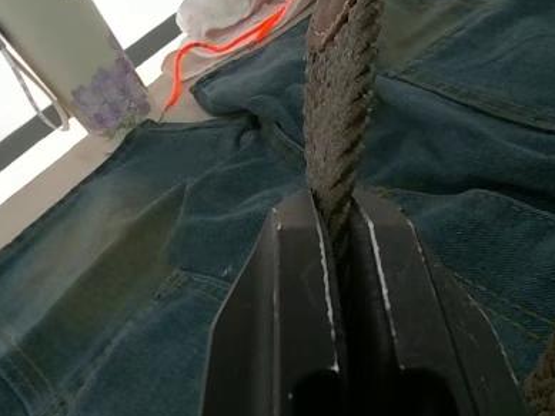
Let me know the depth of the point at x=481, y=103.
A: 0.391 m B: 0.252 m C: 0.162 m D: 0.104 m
B
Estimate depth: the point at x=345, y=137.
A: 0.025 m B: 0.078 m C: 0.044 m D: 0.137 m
B
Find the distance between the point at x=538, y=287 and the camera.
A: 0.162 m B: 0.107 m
A
